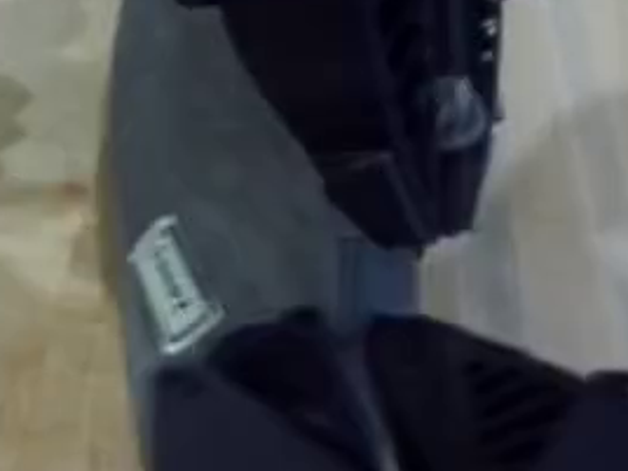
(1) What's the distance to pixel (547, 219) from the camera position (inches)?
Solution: 13.6
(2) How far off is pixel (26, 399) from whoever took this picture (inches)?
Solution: 10.1
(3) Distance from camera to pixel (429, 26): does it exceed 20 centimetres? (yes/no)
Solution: no
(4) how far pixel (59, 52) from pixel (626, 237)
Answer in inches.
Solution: 9.4
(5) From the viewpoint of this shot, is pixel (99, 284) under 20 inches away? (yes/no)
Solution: yes
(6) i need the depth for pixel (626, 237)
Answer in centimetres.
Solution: 34.6
